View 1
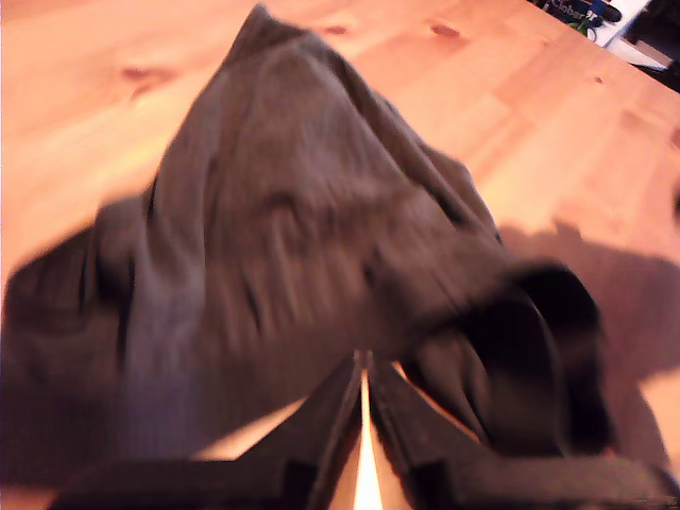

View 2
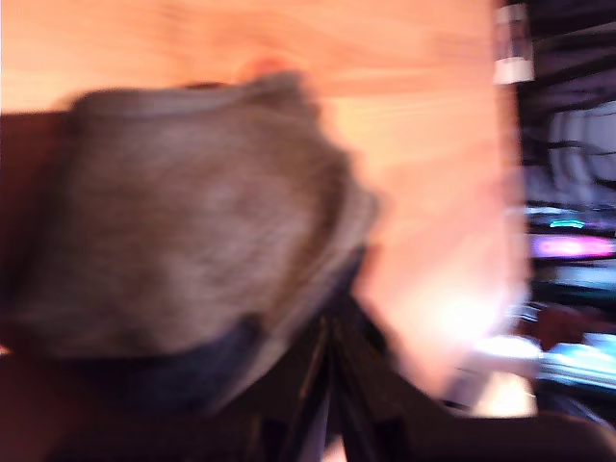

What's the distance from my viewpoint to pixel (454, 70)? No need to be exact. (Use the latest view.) 38 centimetres
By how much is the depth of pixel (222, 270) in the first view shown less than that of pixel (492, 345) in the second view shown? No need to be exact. 22 centimetres
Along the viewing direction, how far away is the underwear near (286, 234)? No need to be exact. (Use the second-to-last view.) 25 centimetres
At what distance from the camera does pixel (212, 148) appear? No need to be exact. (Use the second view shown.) 16 centimetres
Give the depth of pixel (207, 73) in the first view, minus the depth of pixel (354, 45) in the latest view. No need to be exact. 6 centimetres
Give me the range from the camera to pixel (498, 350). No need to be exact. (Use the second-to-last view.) 23 centimetres
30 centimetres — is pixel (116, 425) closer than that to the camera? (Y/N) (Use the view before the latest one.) Y
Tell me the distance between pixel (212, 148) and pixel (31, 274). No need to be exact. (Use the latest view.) 7 centimetres
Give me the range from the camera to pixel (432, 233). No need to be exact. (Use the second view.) 35 centimetres
